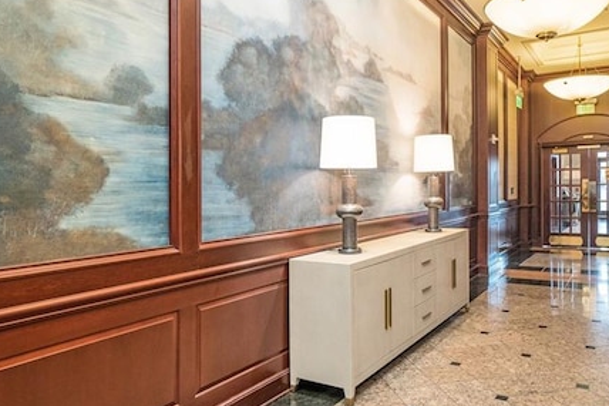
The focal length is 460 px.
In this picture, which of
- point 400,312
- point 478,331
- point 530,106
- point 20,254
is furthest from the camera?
point 530,106

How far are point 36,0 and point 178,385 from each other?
189cm

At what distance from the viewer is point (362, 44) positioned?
4078 millimetres

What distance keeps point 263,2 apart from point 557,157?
9046 mm

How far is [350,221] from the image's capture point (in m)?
3.38

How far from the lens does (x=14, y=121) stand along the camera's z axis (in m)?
1.89

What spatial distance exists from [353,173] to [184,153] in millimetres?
1774

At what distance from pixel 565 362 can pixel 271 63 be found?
312 cm

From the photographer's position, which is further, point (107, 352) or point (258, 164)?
point (258, 164)

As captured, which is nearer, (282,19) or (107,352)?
(107,352)

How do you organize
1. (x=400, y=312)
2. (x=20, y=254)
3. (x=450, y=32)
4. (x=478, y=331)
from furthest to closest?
1. (x=450, y=32)
2. (x=478, y=331)
3. (x=400, y=312)
4. (x=20, y=254)

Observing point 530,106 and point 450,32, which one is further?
point 530,106

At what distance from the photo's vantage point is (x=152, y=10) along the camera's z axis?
2366mm

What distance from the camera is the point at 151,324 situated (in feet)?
7.88

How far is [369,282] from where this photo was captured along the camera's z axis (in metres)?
3.14

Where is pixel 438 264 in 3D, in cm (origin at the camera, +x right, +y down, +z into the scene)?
(128, 58, 428)

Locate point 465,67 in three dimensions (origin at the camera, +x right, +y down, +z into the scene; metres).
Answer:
(2.39, -2.00, 6.60)

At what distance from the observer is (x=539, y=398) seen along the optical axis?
9.41 feet

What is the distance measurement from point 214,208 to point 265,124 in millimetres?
686

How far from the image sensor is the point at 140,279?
2.32m

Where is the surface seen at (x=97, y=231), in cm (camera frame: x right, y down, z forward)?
(-90, 12, 216)

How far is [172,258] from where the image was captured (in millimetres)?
2459

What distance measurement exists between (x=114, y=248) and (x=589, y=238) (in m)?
10.2
